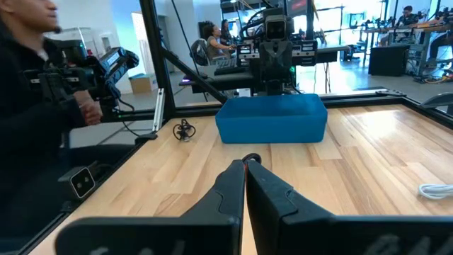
Which way, and how far, should the hand shift sideways to be centered on the blue bin at (272, 118)?
right by 8.8cm
Estimate depth: the blue bin at (272, 118).
49.0cm
